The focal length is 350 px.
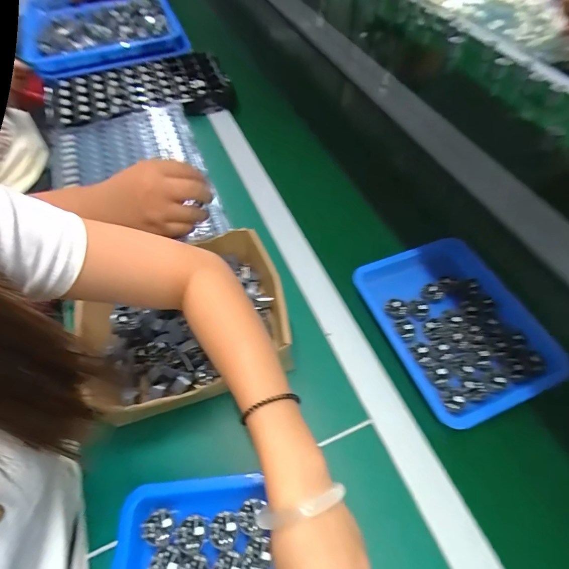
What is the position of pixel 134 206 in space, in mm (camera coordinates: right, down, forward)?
(-175, -91, 402)

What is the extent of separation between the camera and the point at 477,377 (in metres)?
0.40

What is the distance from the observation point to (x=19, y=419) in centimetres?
20.2

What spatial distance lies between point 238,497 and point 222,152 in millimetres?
524

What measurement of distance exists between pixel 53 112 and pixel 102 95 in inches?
3.80

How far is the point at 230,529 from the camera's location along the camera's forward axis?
0.31 metres

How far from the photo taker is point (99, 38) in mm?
765

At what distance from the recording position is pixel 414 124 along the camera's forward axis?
680mm

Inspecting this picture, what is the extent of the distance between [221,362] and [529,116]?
39.05 inches

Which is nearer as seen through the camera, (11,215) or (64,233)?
(11,215)

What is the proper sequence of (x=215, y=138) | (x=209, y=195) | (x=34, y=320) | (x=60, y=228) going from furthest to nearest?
1. (x=215, y=138)
2. (x=209, y=195)
3. (x=60, y=228)
4. (x=34, y=320)

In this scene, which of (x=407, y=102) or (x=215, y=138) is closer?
(x=215, y=138)

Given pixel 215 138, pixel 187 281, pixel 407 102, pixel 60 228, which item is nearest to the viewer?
pixel 60 228

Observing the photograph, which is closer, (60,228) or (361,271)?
(60,228)

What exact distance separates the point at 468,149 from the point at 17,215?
688mm

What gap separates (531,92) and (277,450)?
0.94m

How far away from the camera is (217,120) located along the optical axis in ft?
2.21

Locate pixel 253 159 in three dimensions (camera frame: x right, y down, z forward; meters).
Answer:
(-0.056, -0.222, 0.614)

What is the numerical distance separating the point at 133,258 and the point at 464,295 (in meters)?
0.41

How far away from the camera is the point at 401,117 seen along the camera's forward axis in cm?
68.9

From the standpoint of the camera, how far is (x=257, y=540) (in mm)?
308

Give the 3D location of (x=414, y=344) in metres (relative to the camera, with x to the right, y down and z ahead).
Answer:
(0.158, 0.072, 0.420)

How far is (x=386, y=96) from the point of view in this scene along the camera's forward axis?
0.72 metres
